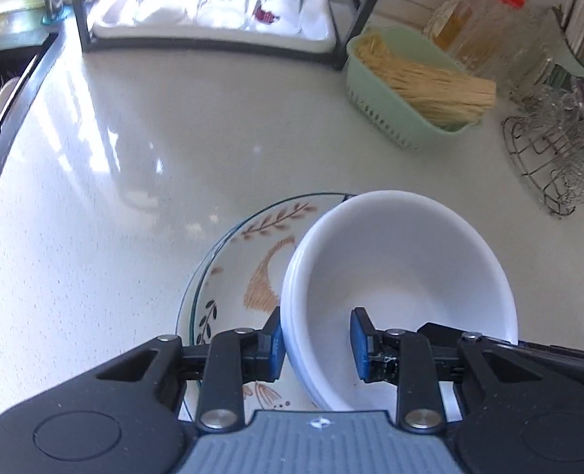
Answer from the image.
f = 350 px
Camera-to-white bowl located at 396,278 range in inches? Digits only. 7.1
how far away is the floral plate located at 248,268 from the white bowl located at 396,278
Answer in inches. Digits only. 3.6
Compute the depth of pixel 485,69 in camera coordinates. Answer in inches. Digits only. 13.9
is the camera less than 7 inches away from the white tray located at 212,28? no
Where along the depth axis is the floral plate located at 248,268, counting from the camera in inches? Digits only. 8.6
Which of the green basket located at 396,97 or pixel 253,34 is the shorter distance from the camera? green basket located at 396,97
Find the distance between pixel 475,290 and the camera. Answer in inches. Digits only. 6.5
